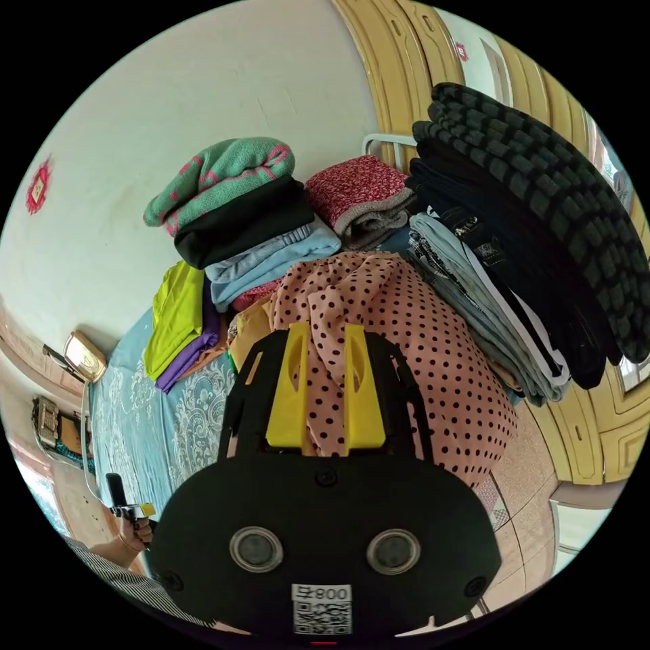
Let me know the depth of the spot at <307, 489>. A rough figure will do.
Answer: Approx. 41 mm.
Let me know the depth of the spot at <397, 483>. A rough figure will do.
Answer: Approx. 42 mm.
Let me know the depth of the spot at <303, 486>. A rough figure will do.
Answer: Approx. 42 mm.
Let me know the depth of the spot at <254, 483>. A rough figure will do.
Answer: Approx. 41 mm.
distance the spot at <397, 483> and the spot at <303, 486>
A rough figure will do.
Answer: Approx. 27 mm.
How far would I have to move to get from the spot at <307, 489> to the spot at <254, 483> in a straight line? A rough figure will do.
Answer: Approx. 15 mm.
